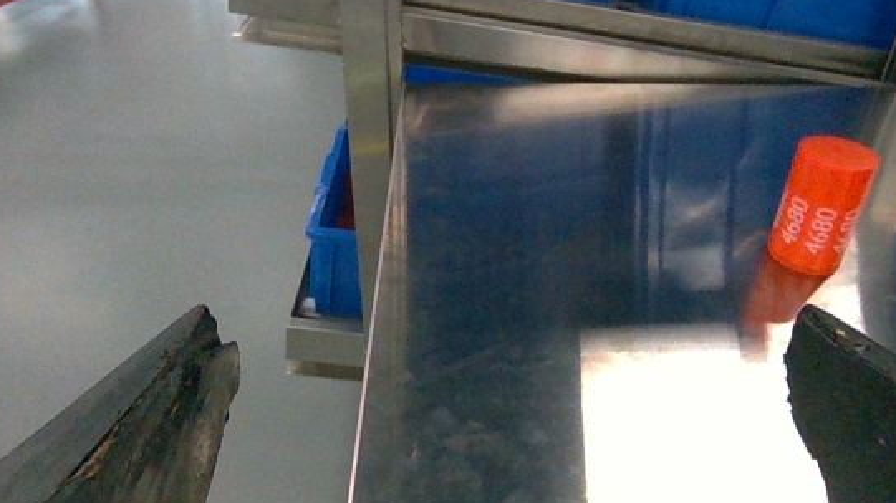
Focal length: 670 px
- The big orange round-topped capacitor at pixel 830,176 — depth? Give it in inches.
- Depth: 16.1 inches.
